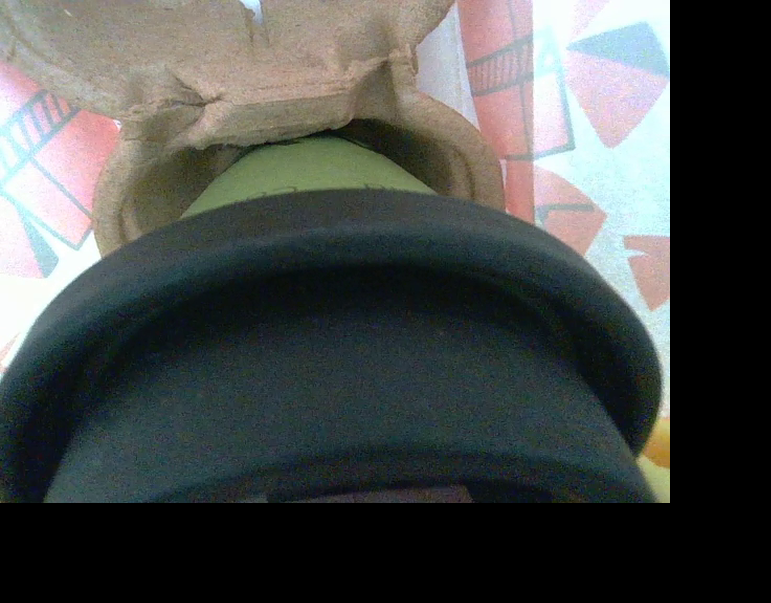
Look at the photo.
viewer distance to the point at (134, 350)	6.3 centimetres
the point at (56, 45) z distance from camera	11.6 centimetres
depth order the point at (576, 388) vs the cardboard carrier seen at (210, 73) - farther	the cardboard carrier seen at (210, 73)
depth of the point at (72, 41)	11.8 centimetres
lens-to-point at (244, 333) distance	5.5 centimetres
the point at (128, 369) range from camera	6.1 centimetres
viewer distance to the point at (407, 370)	5.0 centimetres
